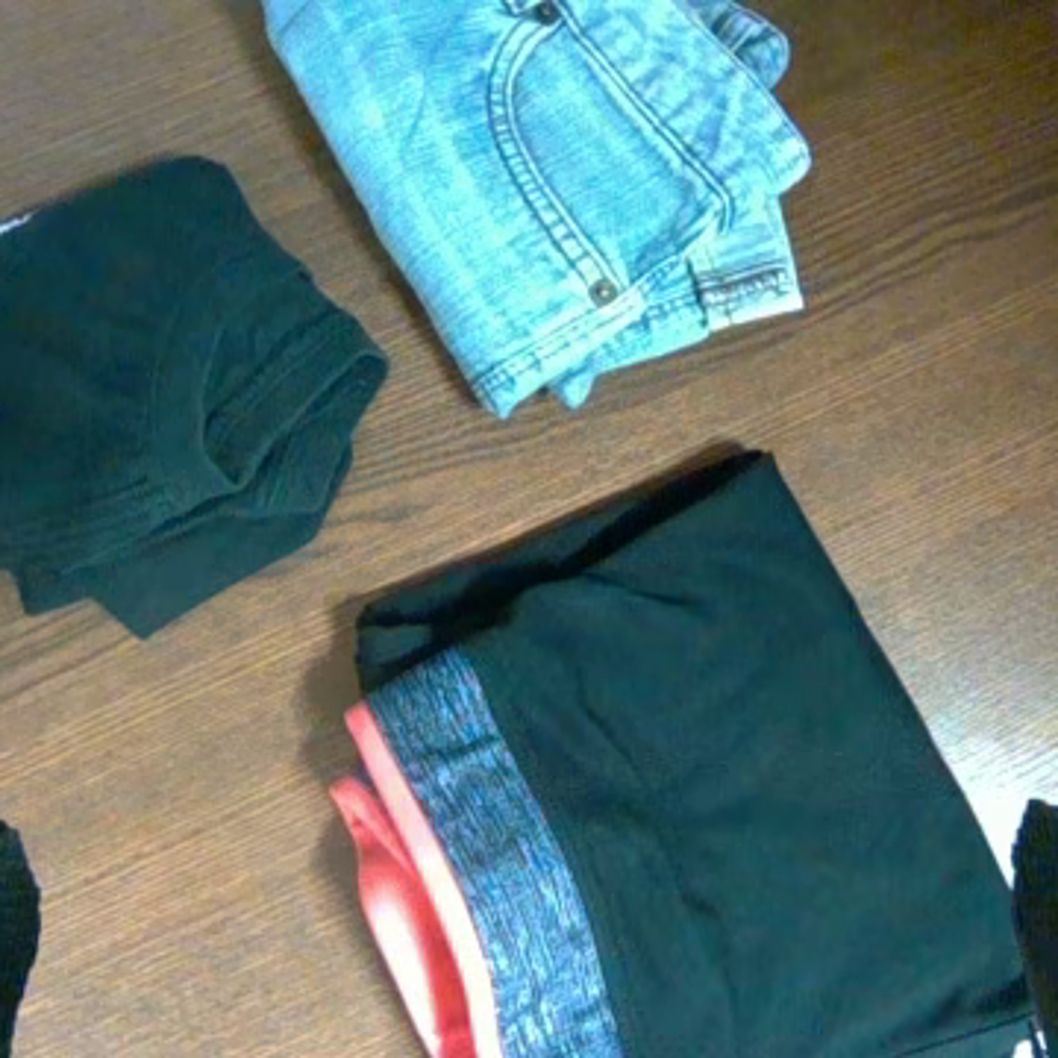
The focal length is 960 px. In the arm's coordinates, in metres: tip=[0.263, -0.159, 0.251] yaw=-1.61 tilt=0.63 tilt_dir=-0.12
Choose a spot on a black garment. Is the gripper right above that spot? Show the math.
Black garment: at (124, 368)
Spot straight below the gripper: (452, 764)
Offset right in the image ≈ -0.117 m
Offset up in the image ≈ 0.136 m
Image right, in the arm's axes = (cos(yaw), sin(yaw)) = (cos(-1.61), sin(-1.61)) = (-0.039, -0.999)
Image up, in the arm's axes = (-sin(yaw), cos(yaw)) = (0.999, -0.039)
Move = offset right × image right + offset up × image up = -0.117 × (-0.039, -0.999) + 0.136 × (0.999, -0.039) = (0.140, 0.112) m
Target = tip + move = (0.263, -0.159) + (0.140, 0.112) = (0.403, -0.047) m
Distance to move = √(0.140² + 0.112²) = 0.179 m
Lined up (within 0.02 m)? 0.179 ≥ 0.02, so no
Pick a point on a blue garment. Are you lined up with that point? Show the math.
Blue garment: at (568, 145)
Spot straight below the gripper: (452, 764)
Offset right in the image ≈ 0.041 m
Offset up in the image ≈ 0.222 m
Image right, in the arm's axes = (cos(yaw), sin(yaw)) = (cos(-1.61), sin(-1.61)) = (-0.039, -0.999)
Image up, in the arm's axes = (-sin(yaw), cos(yaw)) = (0.999, -0.039)
Move = offset right × image right + offset up × image up = 0.041 × (-0.039, -0.999) + 0.222 × (0.999, -0.039) = (0.220, -0.050) m
Target = tip + move = (0.263, -0.159) + (0.220, -0.050) = (0.483, -0.209) m
Distance to move = √(0.220² + (-0.050)²) = 0.226 m
Lined up (within 0.02 m)? 0.226 ≥ 0.02, so no
